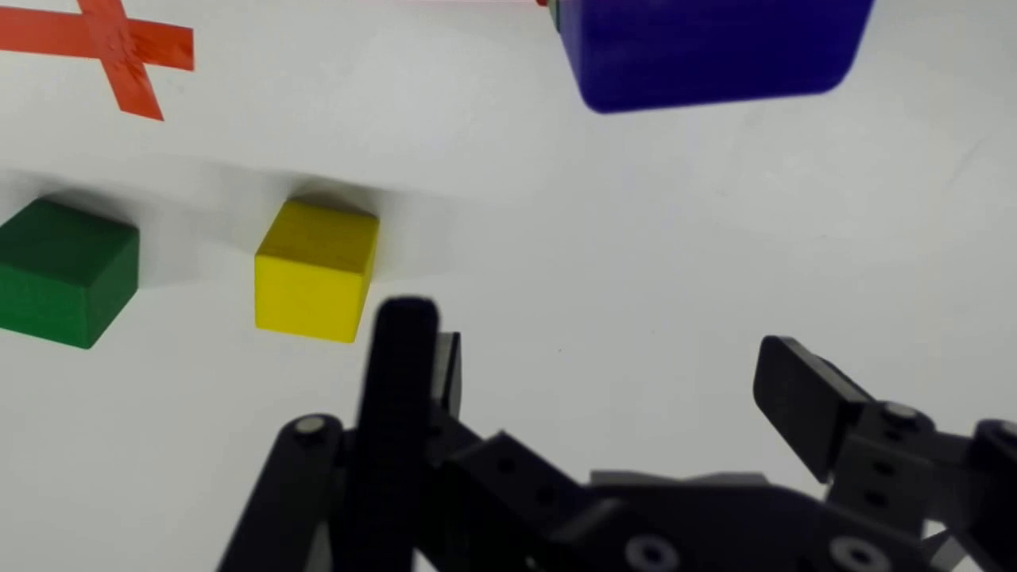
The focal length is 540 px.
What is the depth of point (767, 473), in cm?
46.9
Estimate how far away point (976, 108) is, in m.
0.260
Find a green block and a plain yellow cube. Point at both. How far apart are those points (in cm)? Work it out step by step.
Green block: pixel (68, 251), depth ≈ 26.9 cm
Plain yellow cube: pixel (315, 253), depth ≈ 25.9 cm
Offset across the image ≈ 12.5 cm
Depth offset = 26.9 - 25.9 = 1.0 cm
Total distance = sqrt(offset across the image^2 + depth offset^2) = sqrt(12.5^2 + 1.0^2) = 12.5 cm
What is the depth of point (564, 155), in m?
0.273
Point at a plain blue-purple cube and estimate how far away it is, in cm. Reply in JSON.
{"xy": [662, 52], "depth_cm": 9.7}
